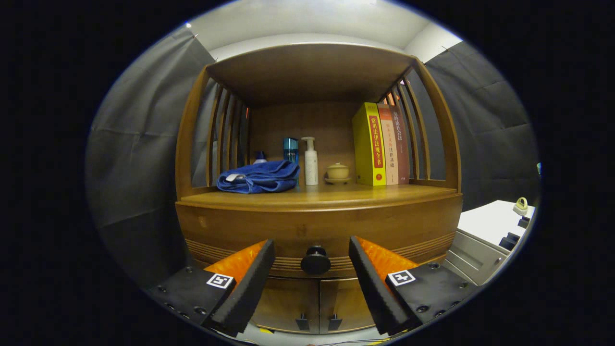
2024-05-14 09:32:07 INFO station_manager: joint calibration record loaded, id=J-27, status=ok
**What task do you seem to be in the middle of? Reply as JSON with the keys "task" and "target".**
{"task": "approaching a wooden cabinet, possibly to open its drawer", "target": "drawer with a round dark knob"}

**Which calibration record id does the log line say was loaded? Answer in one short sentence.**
The log line says that record J-27 was loaded.

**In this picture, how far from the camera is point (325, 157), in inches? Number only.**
23.8

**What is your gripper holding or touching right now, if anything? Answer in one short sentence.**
Your gripper is open and doesn't appear to be holding anything.

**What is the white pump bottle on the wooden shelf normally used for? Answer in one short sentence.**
It is normally used to dispense a liquid such as soap or lotion.

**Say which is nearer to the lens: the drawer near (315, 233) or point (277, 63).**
drawer near (315, 233)

